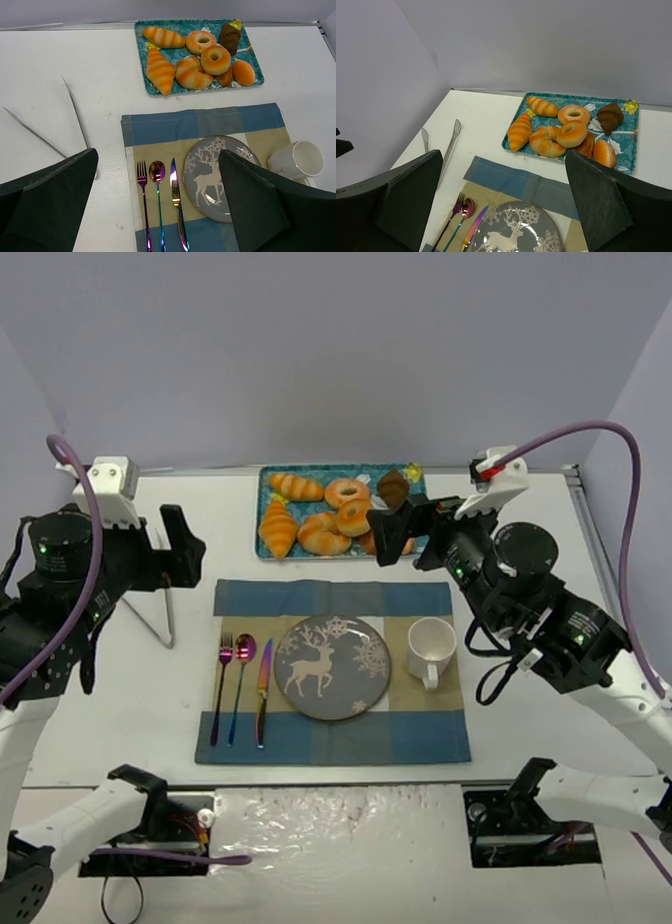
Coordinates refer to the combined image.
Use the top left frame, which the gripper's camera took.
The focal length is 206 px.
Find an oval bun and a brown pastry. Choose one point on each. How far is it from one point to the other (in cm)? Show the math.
Oval bun: at (244, 72), depth: about 59.9 cm
Brown pastry: at (229, 35), depth: about 63.4 cm
Gap across the image: about 12.8 cm
Depth gap = 63.4 - 59.9 = 3.5 cm
Total distance = sqrt(gap across the image^2 + depth gap^2) = sqrt(12.8^2 + 3.5^2) = 13.3 cm
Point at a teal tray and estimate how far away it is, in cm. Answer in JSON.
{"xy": [184, 26], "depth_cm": 66.9}
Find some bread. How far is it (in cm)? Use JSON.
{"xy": [215, 59], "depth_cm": 57.9}
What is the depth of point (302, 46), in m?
0.736
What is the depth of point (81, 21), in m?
0.620
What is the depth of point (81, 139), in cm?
50.2
